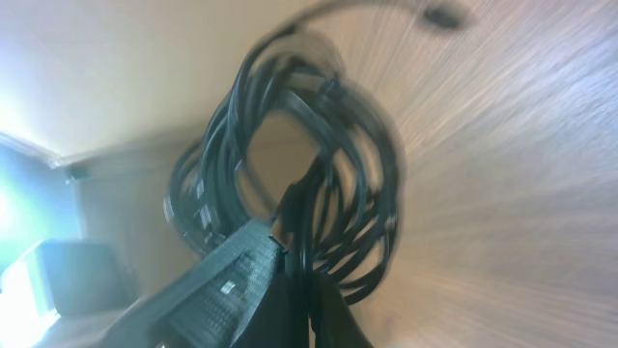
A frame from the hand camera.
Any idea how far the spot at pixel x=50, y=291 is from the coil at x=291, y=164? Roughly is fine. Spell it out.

Thirty-three inches

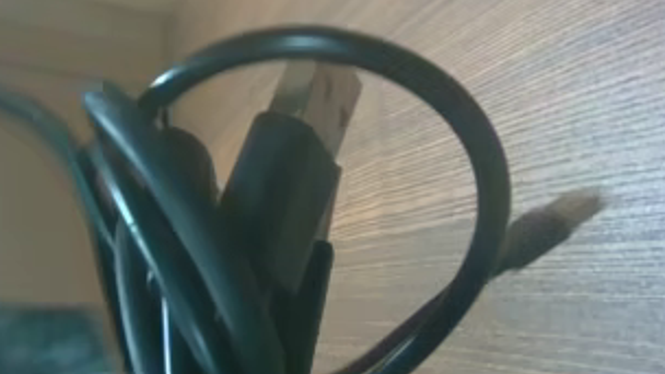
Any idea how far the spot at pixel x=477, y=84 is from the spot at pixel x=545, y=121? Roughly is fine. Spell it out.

Two inches

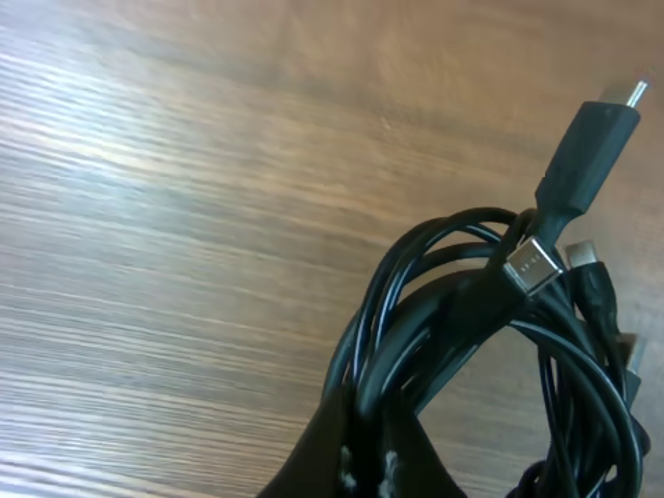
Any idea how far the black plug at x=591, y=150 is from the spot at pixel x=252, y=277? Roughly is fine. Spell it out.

Five inches

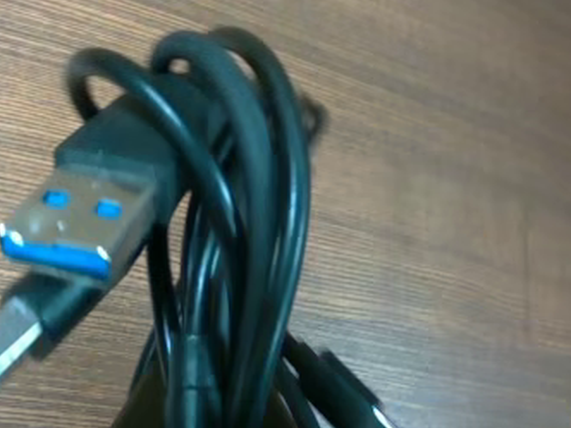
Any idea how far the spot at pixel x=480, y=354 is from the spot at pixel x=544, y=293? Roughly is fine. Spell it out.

Three inches

